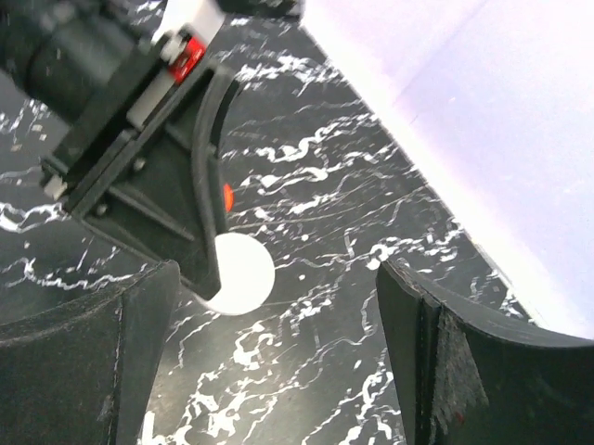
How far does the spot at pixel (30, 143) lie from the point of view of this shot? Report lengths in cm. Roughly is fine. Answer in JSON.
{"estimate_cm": 33}

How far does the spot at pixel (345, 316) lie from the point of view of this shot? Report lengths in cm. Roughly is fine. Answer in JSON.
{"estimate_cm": 38}

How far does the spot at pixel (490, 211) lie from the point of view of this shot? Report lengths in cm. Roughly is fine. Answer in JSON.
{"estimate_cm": 54}

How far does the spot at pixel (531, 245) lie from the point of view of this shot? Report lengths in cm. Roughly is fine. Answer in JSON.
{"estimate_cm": 52}

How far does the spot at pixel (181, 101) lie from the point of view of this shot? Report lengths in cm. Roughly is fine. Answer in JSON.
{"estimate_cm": 16}

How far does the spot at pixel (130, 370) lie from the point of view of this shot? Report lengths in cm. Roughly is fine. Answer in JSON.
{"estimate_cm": 10}

